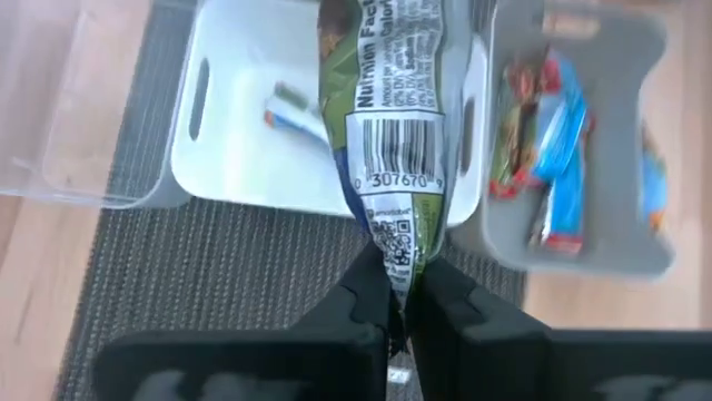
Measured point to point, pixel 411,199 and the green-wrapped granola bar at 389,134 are 0.016 m apart.
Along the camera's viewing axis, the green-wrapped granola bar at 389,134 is 0.085 m out.
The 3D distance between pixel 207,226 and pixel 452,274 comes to 0.252 m.
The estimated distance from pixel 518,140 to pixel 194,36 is 0.260 m.
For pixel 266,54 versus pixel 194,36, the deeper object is pixel 266,54.
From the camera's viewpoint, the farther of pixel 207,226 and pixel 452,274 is pixel 207,226.
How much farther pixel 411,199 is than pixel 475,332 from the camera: 0.027 m.
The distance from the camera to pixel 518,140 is 0.304 m.
